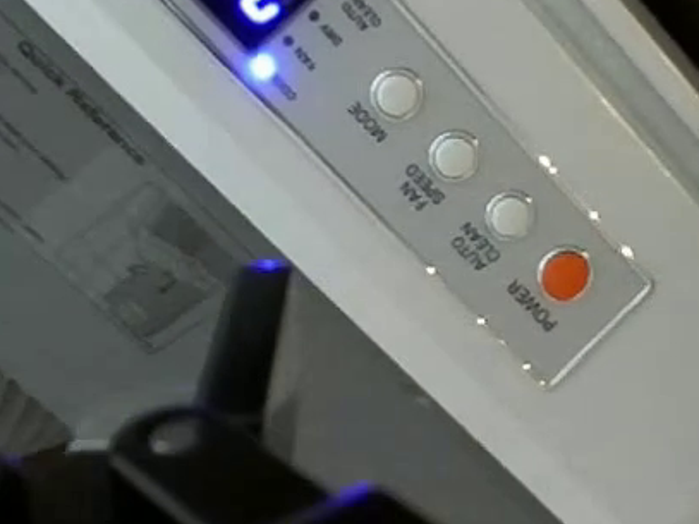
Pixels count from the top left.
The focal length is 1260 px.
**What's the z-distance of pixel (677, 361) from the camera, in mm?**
Maybe 395 millimetres.

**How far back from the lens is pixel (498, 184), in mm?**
It's about 368 millimetres away.

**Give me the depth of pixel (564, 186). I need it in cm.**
It's about 37.1 centimetres away.

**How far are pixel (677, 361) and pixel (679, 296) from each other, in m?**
~0.021 metres

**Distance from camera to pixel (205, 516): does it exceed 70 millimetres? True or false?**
True

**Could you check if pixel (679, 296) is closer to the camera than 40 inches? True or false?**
True

